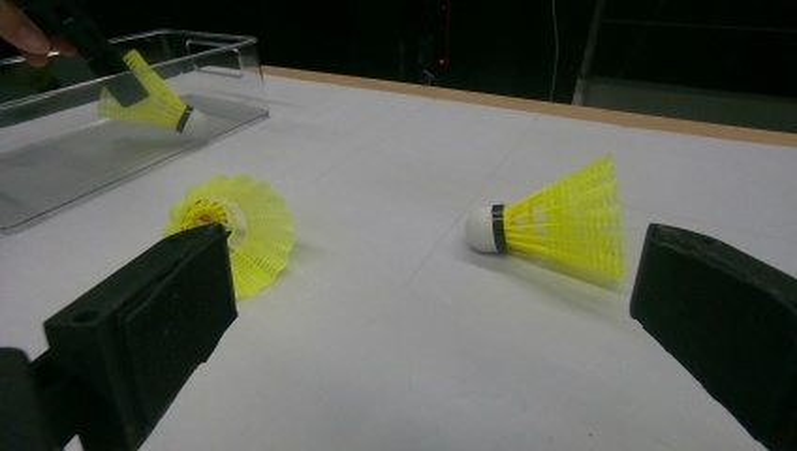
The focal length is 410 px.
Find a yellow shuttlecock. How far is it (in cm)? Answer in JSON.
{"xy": [235, 202], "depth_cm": 21.6}
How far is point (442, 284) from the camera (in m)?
0.218
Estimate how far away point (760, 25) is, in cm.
112.3
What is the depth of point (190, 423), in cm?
15.9
